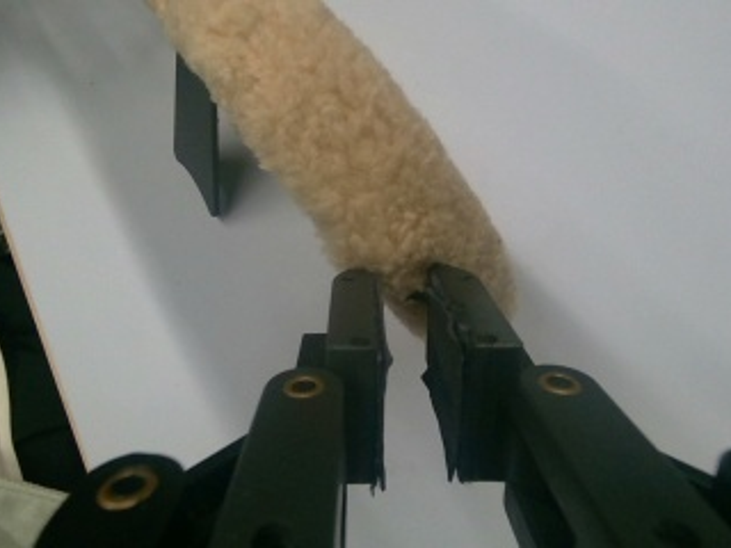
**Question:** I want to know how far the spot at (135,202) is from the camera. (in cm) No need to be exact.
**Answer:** 24 cm

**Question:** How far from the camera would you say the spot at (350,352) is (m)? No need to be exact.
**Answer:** 0.08 m

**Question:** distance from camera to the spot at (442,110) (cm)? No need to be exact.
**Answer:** 24 cm

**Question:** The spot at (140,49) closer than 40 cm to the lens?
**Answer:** yes

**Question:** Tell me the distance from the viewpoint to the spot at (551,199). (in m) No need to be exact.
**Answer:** 0.21 m

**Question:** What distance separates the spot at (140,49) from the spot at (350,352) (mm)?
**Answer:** 293 mm

